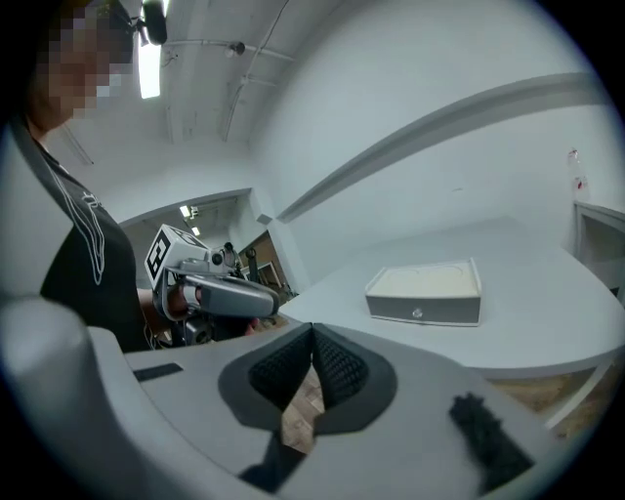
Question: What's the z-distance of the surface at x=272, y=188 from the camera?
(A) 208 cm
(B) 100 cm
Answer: A

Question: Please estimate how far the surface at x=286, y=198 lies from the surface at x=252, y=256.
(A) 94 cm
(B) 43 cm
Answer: A

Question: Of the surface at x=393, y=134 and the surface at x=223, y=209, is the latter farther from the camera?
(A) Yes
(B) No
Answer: A

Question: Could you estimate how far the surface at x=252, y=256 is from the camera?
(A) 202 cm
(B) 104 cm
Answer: A

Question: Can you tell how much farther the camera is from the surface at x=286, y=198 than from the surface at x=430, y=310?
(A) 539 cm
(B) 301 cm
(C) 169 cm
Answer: C

